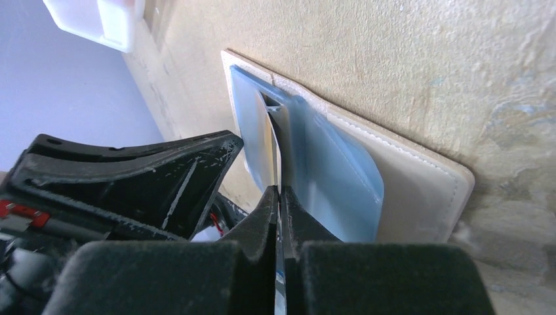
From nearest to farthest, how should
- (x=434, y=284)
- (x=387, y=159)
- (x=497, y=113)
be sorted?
(x=434, y=284)
(x=497, y=113)
(x=387, y=159)

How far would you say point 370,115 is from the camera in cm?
10.9

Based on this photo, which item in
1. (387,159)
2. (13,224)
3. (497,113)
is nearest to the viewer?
(497,113)

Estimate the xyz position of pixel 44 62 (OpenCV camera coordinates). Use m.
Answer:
(-0.483, -0.201, 0.569)

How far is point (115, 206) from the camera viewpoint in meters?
0.161

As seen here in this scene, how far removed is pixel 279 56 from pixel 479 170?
0.097 m

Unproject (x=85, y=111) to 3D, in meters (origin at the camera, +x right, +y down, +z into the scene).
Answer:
(-0.432, -0.110, 0.616)

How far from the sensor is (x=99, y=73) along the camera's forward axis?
0.618m

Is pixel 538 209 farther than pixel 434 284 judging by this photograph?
Yes

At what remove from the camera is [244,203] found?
0.328m

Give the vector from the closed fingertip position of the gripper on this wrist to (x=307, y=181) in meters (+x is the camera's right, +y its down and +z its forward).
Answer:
(0.016, -0.004, 0.015)

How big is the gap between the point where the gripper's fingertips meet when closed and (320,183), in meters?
0.022

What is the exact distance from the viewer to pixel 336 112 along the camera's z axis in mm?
120

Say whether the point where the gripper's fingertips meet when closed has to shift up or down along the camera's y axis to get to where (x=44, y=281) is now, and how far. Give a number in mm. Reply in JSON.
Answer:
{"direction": "down", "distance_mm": 49}

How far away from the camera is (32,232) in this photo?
0.437 feet

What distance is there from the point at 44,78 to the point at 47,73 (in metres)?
0.012

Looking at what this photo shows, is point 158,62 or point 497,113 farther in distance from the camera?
point 158,62

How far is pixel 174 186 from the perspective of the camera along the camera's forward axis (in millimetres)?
182

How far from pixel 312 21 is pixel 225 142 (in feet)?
0.353

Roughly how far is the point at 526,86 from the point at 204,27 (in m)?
0.185

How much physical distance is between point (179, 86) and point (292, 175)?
0.213 metres

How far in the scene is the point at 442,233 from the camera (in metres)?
0.101

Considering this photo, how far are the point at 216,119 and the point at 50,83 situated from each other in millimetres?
534

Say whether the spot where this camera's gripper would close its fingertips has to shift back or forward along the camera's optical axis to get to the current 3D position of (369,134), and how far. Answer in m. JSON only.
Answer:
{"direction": "back", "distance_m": 0.041}

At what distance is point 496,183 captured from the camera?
0.265 feet

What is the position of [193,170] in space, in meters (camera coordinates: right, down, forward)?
(-0.059, 0.005, 0.187)

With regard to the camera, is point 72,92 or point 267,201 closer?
point 267,201
